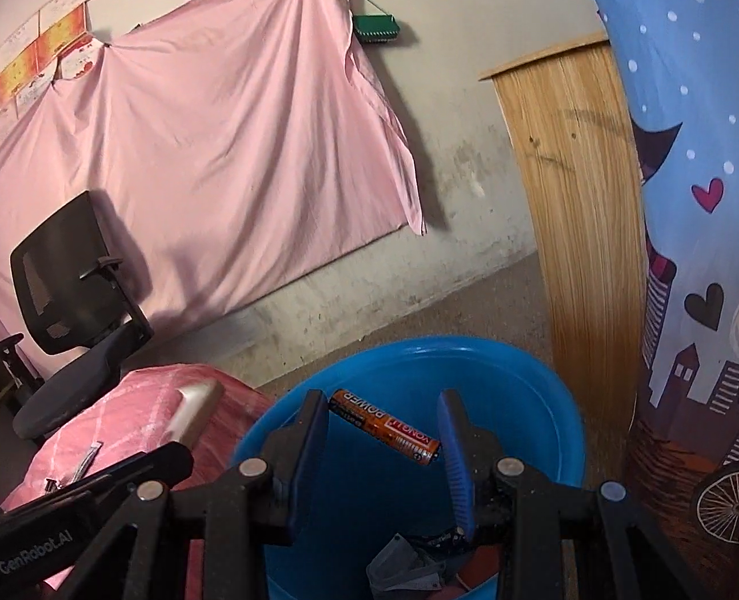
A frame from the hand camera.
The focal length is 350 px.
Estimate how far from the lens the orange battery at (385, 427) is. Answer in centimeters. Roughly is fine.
approx. 11 centimeters
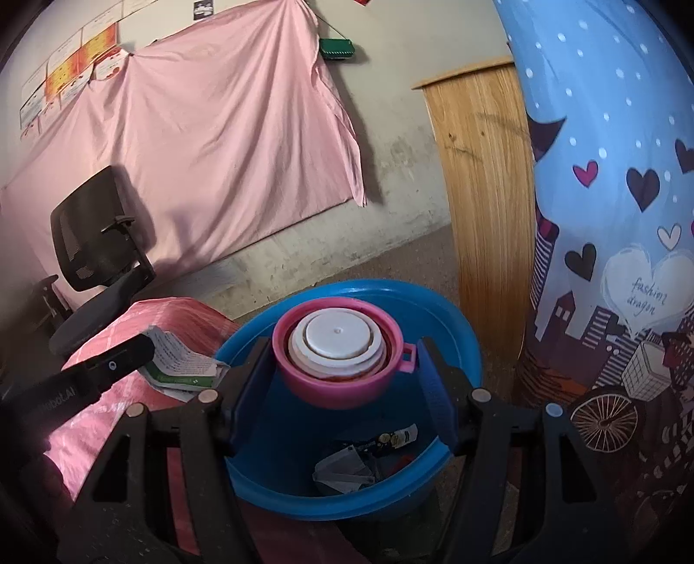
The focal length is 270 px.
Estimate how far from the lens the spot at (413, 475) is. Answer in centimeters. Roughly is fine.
approx. 12 centimeters
